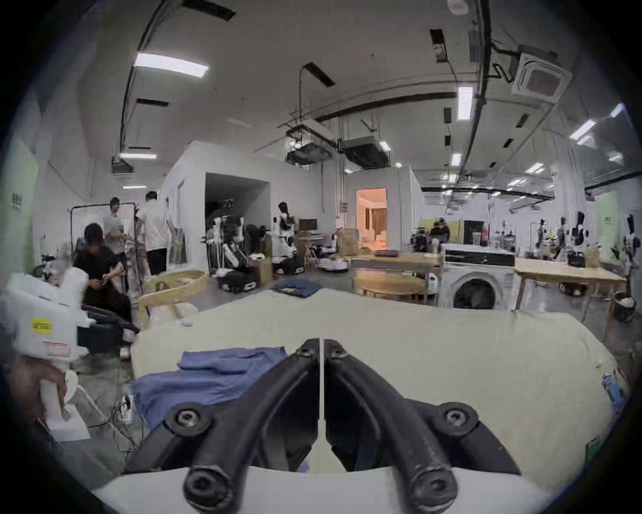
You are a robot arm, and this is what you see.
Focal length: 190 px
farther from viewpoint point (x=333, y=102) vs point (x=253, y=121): point (x=253, y=121)
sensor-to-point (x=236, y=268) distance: 2.8 metres
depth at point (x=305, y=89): 4.0 metres
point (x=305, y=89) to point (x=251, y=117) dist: 2.0 metres
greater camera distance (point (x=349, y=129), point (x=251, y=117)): point (x=349, y=129)
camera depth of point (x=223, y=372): 0.4 metres
